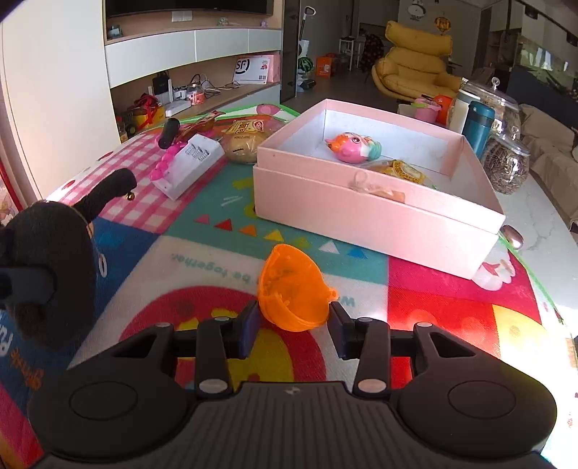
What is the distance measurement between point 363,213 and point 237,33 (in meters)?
1.825

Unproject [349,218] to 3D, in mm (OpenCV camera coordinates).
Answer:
(44, -19, 203)

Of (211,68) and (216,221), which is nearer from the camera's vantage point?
(216,221)

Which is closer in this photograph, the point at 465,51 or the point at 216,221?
the point at 216,221

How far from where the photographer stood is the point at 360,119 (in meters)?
0.322

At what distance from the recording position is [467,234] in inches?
6.62

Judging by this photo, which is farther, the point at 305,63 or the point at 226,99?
the point at 305,63

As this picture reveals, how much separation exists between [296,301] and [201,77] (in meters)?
2.042

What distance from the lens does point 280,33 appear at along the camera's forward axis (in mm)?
1788

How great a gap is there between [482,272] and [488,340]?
71mm

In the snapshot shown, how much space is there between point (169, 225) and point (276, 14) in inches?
95.96

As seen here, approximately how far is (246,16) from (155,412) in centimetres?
235.2

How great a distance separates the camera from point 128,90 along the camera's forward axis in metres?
1.078

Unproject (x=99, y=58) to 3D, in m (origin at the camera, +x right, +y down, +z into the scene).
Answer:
(-0.738, -0.708, 0.640)

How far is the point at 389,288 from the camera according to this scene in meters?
0.188

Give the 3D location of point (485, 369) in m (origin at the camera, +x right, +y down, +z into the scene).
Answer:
(0.053, 0.034, 0.053)

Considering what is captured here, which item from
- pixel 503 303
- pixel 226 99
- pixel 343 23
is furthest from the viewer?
pixel 343 23

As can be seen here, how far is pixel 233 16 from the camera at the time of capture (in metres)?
1.394

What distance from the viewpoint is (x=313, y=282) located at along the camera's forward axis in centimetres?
14.2

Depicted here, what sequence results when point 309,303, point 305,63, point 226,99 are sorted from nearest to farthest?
point 309,303 → point 226,99 → point 305,63

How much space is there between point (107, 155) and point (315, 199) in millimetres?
351

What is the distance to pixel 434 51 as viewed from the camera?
1728 millimetres

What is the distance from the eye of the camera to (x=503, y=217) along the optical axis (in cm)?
14.9
